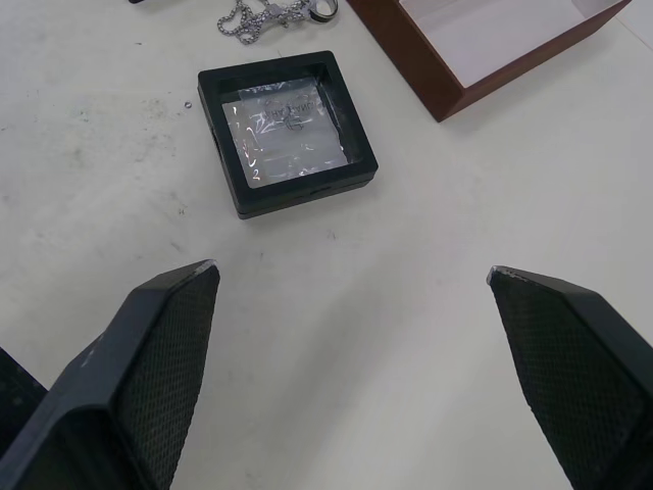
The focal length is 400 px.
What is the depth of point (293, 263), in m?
0.183
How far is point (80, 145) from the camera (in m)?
0.173
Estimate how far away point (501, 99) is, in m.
0.239
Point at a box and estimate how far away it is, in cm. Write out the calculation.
Pixel: (284, 123)
Endpoints: (269, 61), (308, 200)
Apparent size = √((308 − 269)² + (200 − 61)²) = 144 px
Actual size ≈ 7.0 cm
Distance = focal length × actual size / apparent size = 400 × 7.0 / 144 = 19.4 cm
